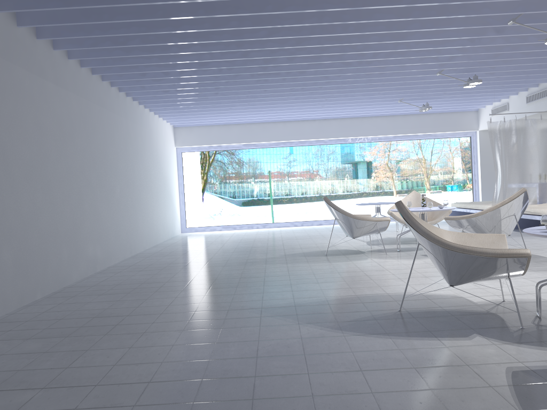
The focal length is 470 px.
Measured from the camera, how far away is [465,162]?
12.7 metres

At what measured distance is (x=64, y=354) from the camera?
2.72m

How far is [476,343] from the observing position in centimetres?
252

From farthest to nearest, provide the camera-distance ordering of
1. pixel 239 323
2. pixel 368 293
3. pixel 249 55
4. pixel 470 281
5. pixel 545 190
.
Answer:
pixel 545 190 → pixel 249 55 → pixel 368 293 → pixel 239 323 → pixel 470 281

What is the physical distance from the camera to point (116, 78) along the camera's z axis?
6307 millimetres

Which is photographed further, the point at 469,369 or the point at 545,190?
the point at 545,190

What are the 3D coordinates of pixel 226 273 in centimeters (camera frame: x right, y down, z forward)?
(-51, 75, 515)

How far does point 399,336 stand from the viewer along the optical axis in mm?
2711

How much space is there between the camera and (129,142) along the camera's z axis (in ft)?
24.3

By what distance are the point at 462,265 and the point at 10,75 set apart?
3891 mm

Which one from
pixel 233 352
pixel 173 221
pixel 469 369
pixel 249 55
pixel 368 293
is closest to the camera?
pixel 469 369

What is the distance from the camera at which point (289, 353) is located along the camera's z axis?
2528 millimetres

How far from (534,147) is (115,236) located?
6.96 m

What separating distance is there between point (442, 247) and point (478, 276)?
0.95 ft

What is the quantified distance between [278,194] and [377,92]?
494 centimetres

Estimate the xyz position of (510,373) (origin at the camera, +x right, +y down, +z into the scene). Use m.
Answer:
(1.05, 0.75, 2.11)

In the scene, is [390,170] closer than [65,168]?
No

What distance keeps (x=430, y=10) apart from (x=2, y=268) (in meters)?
4.45

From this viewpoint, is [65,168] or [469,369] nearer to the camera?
[469,369]

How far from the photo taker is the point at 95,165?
232 inches

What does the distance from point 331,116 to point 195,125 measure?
312cm

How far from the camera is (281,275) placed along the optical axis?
4.84 meters

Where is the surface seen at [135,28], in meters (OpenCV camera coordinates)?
(-1.33, -1.70, 4.56)
